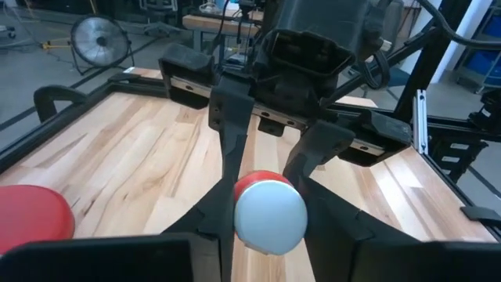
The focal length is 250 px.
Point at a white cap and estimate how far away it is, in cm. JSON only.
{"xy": [270, 207], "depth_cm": 8.7}
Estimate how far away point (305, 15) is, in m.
0.136
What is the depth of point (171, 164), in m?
0.423
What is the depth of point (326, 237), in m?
0.076
